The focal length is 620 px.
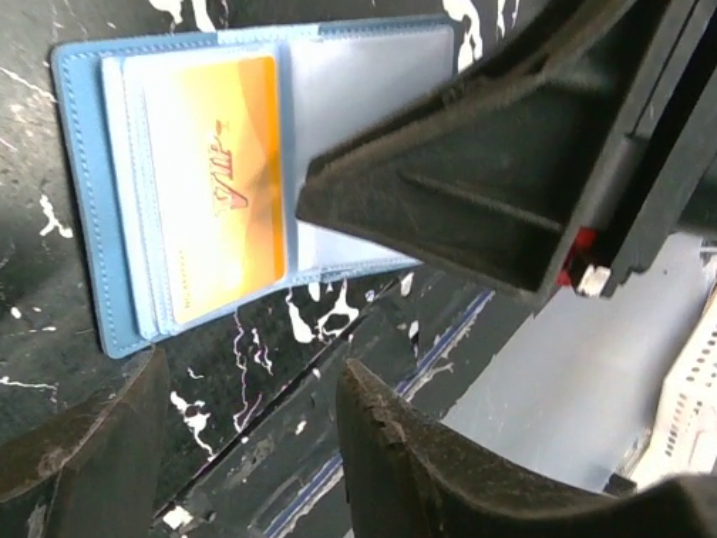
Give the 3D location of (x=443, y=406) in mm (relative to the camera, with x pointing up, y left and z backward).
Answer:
(-88, -53, -404)

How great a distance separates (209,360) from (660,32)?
0.597 feet

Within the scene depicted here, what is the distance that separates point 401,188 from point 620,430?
2.108 feet

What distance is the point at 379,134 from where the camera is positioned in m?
0.211

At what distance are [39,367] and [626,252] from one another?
182 millimetres

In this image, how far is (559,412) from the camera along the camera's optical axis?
0.571 metres

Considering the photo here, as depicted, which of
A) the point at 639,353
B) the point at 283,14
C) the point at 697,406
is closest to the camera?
the point at 283,14

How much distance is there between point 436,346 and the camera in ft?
1.236

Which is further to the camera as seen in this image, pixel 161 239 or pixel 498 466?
pixel 161 239

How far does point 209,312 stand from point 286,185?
56 millimetres

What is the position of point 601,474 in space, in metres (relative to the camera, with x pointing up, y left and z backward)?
(-0.232, -0.269, -0.734)

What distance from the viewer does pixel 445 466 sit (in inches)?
3.17

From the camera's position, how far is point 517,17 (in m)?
0.346

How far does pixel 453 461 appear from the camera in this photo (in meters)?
0.083

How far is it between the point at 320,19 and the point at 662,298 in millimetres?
577

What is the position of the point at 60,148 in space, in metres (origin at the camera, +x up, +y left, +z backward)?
(0.037, 0.090, -0.175)

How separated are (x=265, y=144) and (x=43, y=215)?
0.082 metres

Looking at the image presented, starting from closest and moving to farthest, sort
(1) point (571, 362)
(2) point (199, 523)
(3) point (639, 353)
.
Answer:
(2) point (199, 523), (1) point (571, 362), (3) point (639, 353)

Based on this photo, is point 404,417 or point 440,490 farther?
point 404,417

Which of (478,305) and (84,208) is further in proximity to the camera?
(478,305)

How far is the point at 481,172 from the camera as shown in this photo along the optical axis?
0.193 meters

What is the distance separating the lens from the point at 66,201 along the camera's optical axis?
18.1 cm

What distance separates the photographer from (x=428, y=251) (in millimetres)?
200
